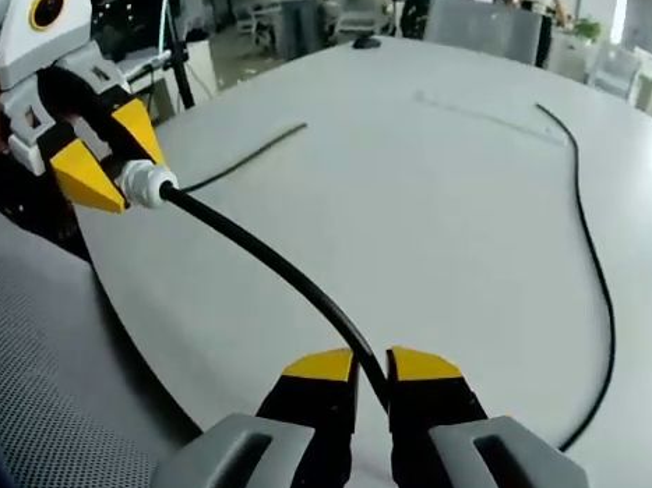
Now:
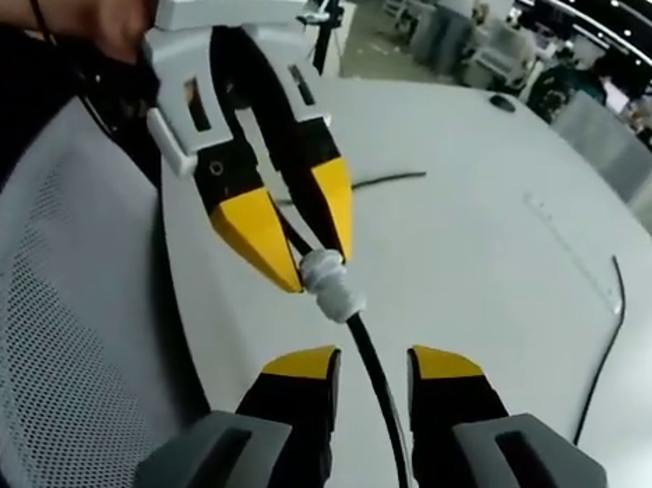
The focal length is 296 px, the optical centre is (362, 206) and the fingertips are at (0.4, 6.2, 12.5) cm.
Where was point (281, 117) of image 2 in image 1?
[91, 100]
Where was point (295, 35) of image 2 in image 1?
[91, 50]
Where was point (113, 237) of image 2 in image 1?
[63, 312]
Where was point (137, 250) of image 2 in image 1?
[90, 319]
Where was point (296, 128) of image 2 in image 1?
[101, 100]
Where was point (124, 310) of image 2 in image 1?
[92, 367]
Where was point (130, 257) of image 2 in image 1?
[84, 324]
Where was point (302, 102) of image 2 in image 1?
[100, 82]
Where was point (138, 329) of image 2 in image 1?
[110, 381]
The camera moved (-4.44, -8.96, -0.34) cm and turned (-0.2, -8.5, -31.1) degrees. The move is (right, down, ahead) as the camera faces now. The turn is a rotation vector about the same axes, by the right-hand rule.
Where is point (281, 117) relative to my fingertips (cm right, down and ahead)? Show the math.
Match in image 1: (91, 100)
Lens distortion: too large to triangulate
Depth: about 13.9 cm
Right of the camera: about -4.1 cm
Down from the camera: about -4.4 cm
From the fingertips = (right, down, depth) - fingertips = (-4.1, -4.4, 13.9) - (0.4, 6.2, 12.5) = (-4.5, -10.6, 1.4) cm
Between the fingers? no
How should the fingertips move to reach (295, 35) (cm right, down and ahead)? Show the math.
Match in image 1: (91, 50)
Lens distortion: too large to triangulate
Depth: about 14.5 cm
Right of the camera: about -3.8 cm
Down from the camera: about -9.7 cm
From the fingertips = (right, down, depth) - fingertips = (-3.8, -9.7, 14.5) - (0.4, 6.2, 12.5) = (-4.2, -15.9, 2.0) cm
Between the fingers? no
